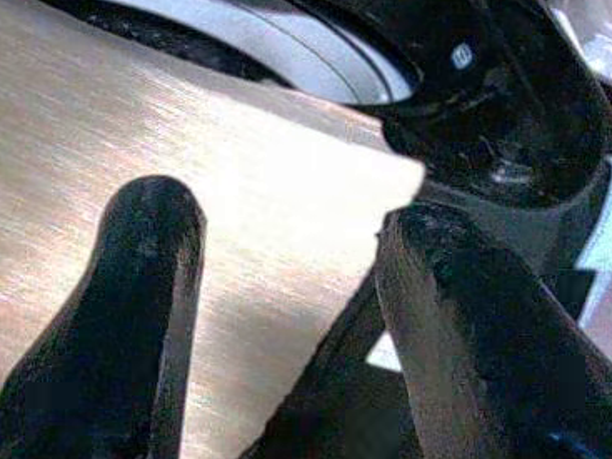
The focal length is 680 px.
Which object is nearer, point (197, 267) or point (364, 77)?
point (197, 267)

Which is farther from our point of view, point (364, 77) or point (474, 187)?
point (364, 77)

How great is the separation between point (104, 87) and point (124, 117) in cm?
1.6

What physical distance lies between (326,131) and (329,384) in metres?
0.138

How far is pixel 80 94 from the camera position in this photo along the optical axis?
0.930 ft

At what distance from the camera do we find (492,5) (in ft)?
1.820

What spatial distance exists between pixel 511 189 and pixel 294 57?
344 millimetres

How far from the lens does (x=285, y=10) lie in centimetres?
63.2

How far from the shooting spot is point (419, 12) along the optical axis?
0.627m

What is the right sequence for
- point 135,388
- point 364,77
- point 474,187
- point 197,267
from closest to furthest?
point 135,388 → point 197,267 → point 474,187 → point 364,77

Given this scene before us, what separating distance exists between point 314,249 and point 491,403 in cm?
25.4

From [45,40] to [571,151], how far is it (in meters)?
0.273

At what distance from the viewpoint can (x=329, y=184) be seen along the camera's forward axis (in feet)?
1.005

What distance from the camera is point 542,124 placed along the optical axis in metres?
0.404

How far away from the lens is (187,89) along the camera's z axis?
286mm

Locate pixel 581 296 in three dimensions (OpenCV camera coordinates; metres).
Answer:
(0.142, 0.034, 0.372)

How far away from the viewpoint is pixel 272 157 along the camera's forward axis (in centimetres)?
30.1

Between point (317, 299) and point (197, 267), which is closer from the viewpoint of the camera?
point (197, 267)

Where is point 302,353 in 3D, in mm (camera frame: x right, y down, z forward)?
(-2, 61, 347)

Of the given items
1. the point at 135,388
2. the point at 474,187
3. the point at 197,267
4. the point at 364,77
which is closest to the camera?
the point at 135,388

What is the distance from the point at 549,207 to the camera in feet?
1.109

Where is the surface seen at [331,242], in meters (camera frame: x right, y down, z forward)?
(0.011, 0.006, 0.319)

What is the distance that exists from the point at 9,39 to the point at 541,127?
0.293 m
